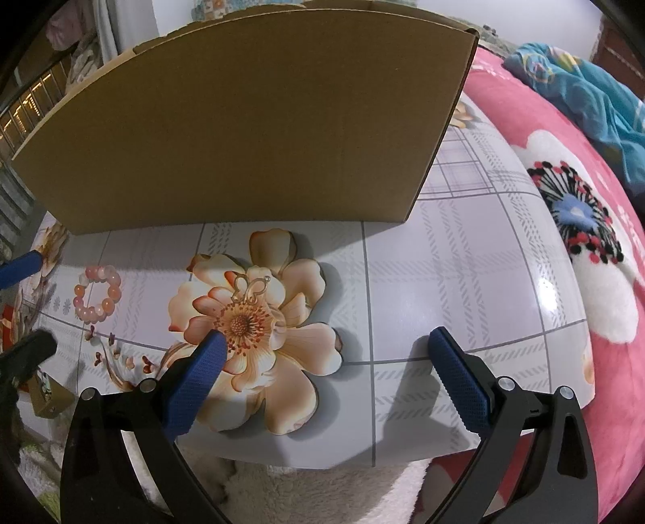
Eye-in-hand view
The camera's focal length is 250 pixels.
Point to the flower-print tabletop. (443, 282)
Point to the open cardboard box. (241, 141)
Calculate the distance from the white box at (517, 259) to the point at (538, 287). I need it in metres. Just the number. no white box visible
